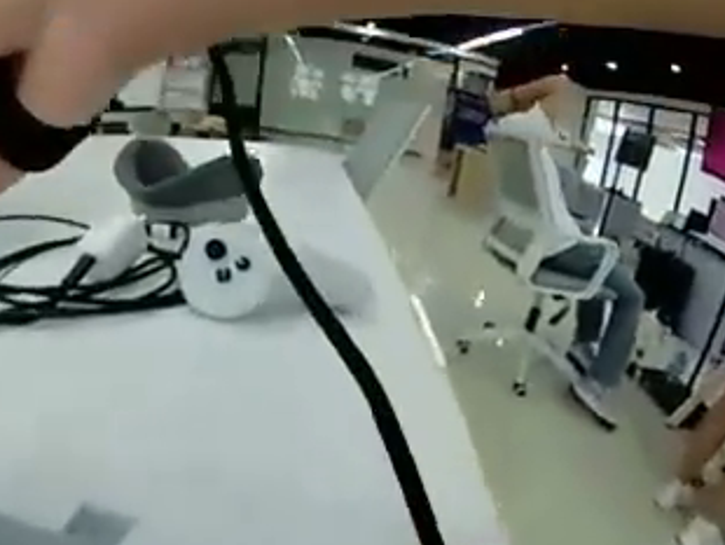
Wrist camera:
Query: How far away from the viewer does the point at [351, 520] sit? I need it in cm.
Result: 18.1 cm.
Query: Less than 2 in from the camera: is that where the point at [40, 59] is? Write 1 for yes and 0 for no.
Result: 0
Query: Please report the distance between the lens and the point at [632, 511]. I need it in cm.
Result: 157.4 cm.
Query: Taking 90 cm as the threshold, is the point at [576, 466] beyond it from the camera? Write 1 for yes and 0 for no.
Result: 1
